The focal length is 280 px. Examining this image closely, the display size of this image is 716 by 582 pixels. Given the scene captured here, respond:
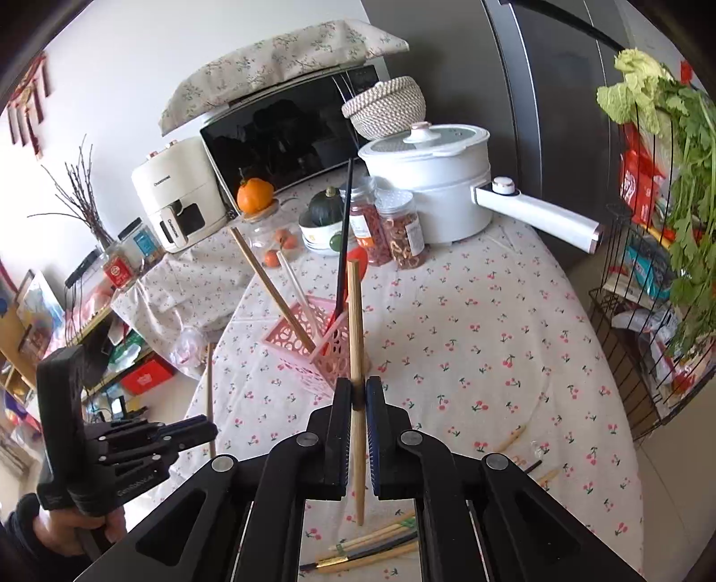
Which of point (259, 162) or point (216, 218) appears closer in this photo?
point (259, 162)

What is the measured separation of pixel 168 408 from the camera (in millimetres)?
824

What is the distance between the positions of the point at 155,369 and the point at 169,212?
0.679 m

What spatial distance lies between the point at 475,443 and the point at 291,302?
14.53 inches

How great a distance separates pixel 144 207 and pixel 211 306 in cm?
37.2

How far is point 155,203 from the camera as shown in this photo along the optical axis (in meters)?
0.541

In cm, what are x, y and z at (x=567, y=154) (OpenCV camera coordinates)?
(48.2, -37.5, 42.1)

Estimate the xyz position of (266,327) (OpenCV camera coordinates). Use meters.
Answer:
(-0.160, 0.020, 0.450)

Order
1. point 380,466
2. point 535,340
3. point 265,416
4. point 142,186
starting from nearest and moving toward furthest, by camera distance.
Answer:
1. point 380,466
2. point 535,340
3. point 265,416
4. point 142,186

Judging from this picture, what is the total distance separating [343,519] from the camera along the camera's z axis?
0.698 feet

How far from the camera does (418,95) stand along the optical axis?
0.400 metres

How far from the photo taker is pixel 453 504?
48 mm

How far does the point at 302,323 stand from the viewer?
32.1 cm

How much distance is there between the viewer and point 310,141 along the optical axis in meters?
0.561

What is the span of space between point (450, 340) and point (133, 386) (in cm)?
127.3

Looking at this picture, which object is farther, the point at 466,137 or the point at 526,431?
the point at 466,137

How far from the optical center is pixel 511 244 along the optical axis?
41.4cm

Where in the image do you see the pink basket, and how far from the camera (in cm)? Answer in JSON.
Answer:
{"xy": [291, 334], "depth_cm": 30.8}
